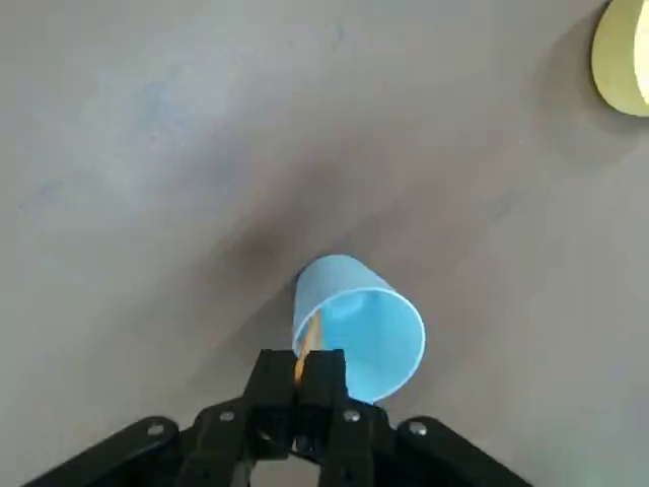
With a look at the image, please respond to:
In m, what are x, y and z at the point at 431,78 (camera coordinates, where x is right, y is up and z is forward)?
(0.073, 0.118, 0.273)

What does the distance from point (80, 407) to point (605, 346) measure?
18.12 inches

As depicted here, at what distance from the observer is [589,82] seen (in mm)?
303

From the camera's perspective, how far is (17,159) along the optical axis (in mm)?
228

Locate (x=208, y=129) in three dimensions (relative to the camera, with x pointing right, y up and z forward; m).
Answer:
(-0.076, 0.075, 0.248)

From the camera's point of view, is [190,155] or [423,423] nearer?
[423,423]

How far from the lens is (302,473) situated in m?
0.33

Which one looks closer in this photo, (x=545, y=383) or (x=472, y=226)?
(x=472, y=226)

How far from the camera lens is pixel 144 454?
88 millimetres

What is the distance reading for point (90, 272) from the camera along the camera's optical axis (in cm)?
25.3

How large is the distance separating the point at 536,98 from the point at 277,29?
0.20 metres

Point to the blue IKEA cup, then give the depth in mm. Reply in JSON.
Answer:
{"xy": [355, 325], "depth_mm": 289}

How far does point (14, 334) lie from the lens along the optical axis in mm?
252

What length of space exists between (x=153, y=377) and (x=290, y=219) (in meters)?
0.15

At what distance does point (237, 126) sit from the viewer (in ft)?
0.82

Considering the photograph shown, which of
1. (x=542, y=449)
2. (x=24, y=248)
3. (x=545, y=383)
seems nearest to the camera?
(x=24, y=248)

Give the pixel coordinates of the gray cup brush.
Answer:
(305, 345)

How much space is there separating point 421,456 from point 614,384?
420 millimetres

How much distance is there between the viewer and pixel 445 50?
0.27 metres
